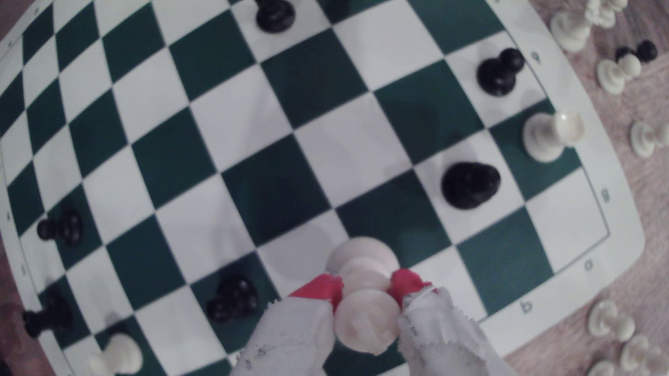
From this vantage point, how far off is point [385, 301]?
10.0cm.
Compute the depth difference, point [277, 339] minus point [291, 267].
-9.0cm.
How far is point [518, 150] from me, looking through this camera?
17.2cm.
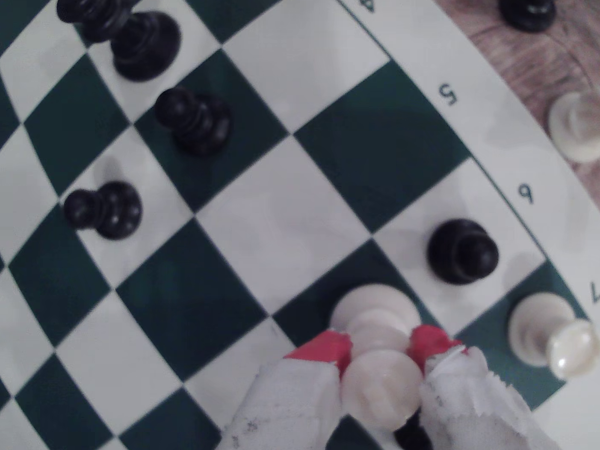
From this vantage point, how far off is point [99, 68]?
15.7cm.
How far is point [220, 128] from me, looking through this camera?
14.4cm.
